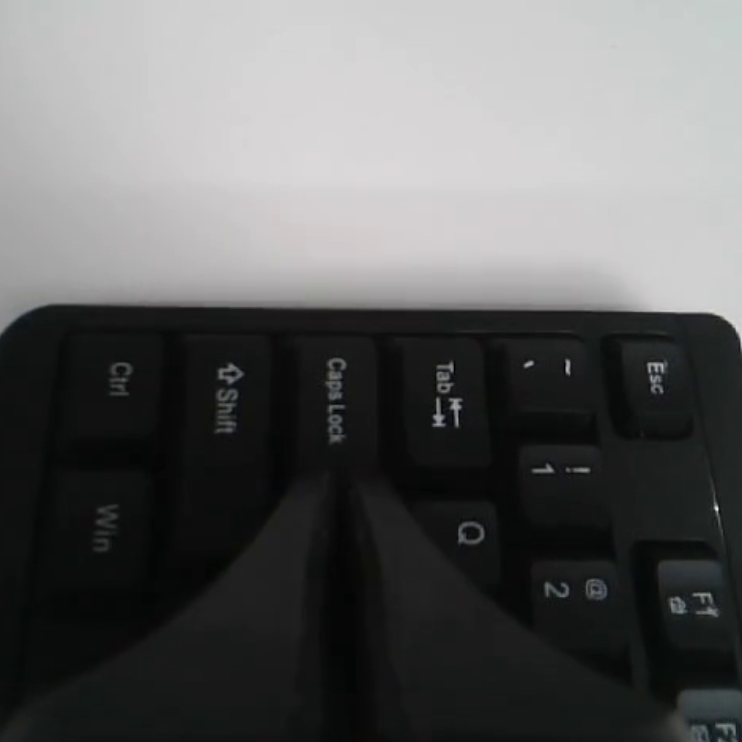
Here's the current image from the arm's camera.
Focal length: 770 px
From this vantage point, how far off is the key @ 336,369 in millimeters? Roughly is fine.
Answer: 135
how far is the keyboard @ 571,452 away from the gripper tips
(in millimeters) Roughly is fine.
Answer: 44
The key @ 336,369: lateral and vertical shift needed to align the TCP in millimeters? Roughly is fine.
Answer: left: 0 and up: 22
